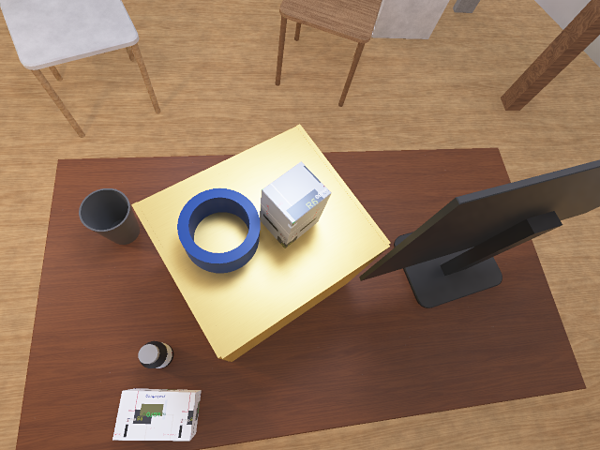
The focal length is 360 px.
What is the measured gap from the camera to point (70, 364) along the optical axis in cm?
64.0

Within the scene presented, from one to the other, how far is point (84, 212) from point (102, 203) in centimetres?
4.2

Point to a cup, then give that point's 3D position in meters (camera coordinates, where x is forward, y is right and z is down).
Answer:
[109,215], at (0.715, -0.382, -0.020)

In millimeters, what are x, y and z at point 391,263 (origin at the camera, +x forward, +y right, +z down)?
(552, 142, 60)

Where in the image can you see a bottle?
(156, 354)

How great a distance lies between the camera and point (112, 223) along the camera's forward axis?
0.738 meters

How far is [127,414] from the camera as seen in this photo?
0.562 meters

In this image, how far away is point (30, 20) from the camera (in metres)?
1.408

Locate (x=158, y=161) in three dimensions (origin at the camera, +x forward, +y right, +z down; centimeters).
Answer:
(81.1, -32.1, -14.4)

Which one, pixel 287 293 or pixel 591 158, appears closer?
pixel 287 293

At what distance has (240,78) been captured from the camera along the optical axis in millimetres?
2021

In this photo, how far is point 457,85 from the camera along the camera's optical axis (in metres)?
2.224

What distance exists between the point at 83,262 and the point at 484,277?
84.8 centimetres

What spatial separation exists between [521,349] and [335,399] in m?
0.420

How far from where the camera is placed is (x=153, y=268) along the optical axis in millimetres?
721

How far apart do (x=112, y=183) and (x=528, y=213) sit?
787 millimetres

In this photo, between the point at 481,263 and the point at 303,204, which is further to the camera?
the point at 481,263

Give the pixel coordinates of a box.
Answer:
(292, 203)

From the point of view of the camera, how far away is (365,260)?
51.3 centimetres

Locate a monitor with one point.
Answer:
(480, 219)

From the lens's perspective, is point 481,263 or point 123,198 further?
point 481,263
